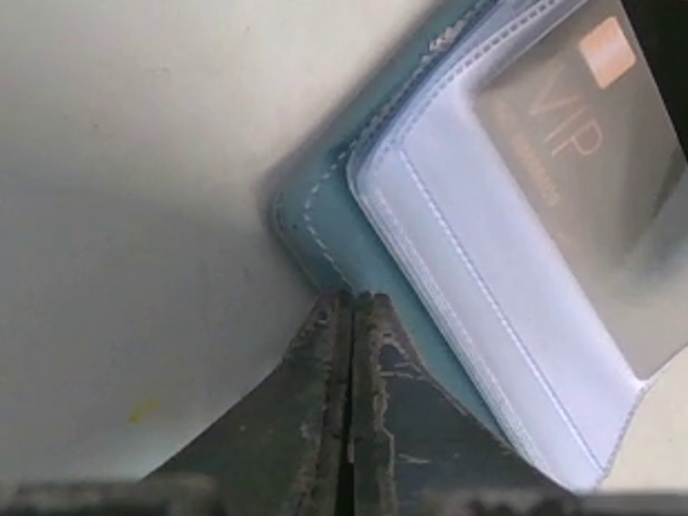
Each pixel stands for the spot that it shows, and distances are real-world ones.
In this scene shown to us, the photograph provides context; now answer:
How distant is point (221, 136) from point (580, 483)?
0.103m

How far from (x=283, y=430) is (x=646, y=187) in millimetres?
113

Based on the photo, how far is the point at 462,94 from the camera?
0.155m

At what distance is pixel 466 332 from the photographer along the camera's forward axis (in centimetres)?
16.3

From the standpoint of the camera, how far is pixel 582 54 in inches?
6.49

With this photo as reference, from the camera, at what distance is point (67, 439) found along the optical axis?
0.415ft

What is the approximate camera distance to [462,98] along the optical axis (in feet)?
0.510

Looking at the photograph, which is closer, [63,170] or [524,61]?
[63,170]

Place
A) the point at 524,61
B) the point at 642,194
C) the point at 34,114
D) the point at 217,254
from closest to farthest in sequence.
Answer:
the point at 34,114 < the point at 217,254 < the point at 524,61 < the point at 642,194

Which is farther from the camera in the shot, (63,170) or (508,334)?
(508,334)

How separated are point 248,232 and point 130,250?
1.9 cm

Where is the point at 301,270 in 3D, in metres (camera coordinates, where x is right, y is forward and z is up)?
(-0.006, 0.148, -0.002)

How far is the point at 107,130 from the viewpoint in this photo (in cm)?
12.3

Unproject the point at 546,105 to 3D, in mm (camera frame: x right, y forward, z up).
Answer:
(35, 164, 27)

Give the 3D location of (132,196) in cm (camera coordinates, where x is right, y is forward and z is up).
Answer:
(-2.8, 12.7, 0.8)

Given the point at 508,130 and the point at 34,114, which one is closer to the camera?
the point at 34,114

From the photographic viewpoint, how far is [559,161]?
0.553 ft

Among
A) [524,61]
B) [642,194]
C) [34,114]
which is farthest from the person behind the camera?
[642,194]

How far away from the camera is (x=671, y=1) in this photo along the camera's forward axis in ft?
0.559

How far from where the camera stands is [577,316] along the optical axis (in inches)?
7.08

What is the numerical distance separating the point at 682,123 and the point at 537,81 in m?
0.036

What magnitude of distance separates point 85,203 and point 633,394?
12.1cm
